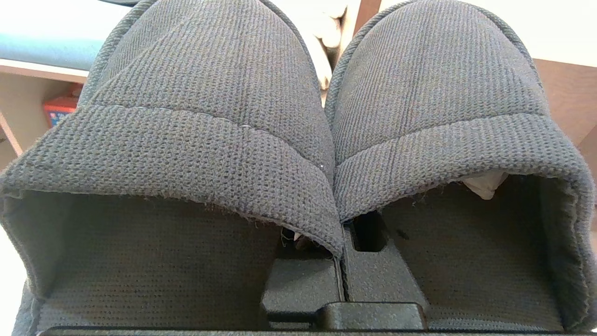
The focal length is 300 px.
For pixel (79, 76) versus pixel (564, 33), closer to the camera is pixel (564, 33).
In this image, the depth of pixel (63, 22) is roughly 607 mm.
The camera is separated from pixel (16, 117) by 746 mm.
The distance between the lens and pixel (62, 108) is 810 mm.
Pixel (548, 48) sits 576 mm from the camera.
